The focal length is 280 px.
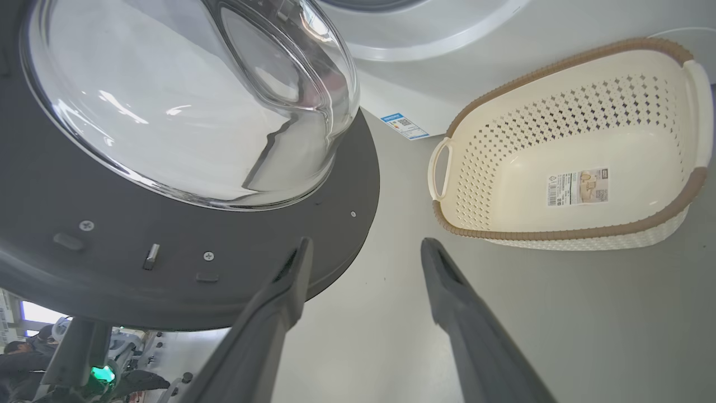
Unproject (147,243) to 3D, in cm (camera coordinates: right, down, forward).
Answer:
(-14.3, 1.3, 18.7)

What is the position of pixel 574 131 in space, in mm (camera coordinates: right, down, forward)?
(351, -149, 429)

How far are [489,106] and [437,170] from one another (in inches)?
5.22

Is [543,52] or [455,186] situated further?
[455,186]

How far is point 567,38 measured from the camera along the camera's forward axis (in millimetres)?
319

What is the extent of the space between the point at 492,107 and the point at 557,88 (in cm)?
8.9

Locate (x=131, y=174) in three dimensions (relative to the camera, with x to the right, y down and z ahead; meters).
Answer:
(-0.163, -0.036, 0.197)

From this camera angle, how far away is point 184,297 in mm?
189

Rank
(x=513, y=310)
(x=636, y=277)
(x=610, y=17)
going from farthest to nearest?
(x=513, y=310), (x=636, y=277), (x=610, y=17)

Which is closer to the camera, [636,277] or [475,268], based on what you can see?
[636,277]

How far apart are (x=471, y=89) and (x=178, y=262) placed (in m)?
0.492

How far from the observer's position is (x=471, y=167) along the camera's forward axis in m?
0.490

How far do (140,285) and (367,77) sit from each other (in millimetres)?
496

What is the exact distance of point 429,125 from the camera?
2.028ft

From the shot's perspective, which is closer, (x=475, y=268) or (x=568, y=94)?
(x=568, y=94)

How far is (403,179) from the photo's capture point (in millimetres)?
752

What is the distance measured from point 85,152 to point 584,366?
56.6cm

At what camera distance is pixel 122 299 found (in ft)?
0.547

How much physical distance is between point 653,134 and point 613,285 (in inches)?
8.49

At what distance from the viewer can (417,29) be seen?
15.86 inches

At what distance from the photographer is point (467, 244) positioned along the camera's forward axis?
53.9cm

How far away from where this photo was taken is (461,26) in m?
0.371

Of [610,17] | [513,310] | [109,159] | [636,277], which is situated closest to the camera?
[109,159]
